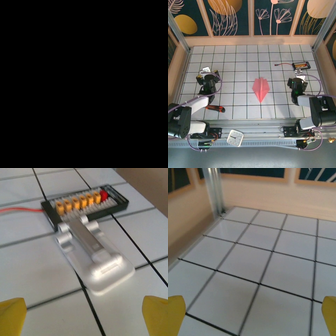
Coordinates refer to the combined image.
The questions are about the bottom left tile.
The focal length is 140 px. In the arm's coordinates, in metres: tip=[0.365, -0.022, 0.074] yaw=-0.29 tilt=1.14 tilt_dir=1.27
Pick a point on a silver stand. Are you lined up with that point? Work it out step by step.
Silver stand: at (91, 252)
Spot straight below the gripper: (81, 325)
Error right in the picture ~ 0.013 m
Error up in the picture ~ 0.077 m
Picture right, in the arm's axes = (cos(yaw), sin(yaw)) = (cos(-0.29), sin(-0.29)) = (0.958, -0.286)
Picture up, in the arm's axes = (-sin(yaw), cos(yaw)) = (0.286, 0.958)
Move = error right * picture right + error up * picture up = 0.013 * (0.958, -0.286) + 0.077 * (0.286, 0.958) = (0.034, 0.070) m
New position = tip + move = (0.365, -0.022) + (0.034, 0.070) = (0.399, 0.048) m
Length of the move = sqrt(0.034**2 + 0.070**2) = 0.078 m
Lined up (within 0.02 m)? 0.078 >= 0.02, so no
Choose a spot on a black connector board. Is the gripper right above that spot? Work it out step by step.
Black connector board: at (83, 201)
Spot straight below the gripper: (81, 325)
Error right in the picture ~ 0.005 m
Error up in the picture ~ 0.181 m
Picture right, in the arm's axes = (cos(yaw), sin(yaw)) = (cos(-0.29), sin(-0.29)) = (0.958, -0.286)
Picture up, in the arm's axes = (-sin(yaw), cos(yaw)) = (0.286, 0.958)
Move = error right * picture right + error up * picture up = 0.005 * (0.958, -0.286) + 0.181 * (0.286, 0.958) = (0.057, 0.172) m
New position = tip + move = (0.365, -0.022) + (0.057, 0.172) = (0.422, 0.150) m
Length of the move = sqrt(0.057**2 + 0.172**2) = 0.181 m
Lined up (within 0.02 m)? 0.181 >= 0.02, so no
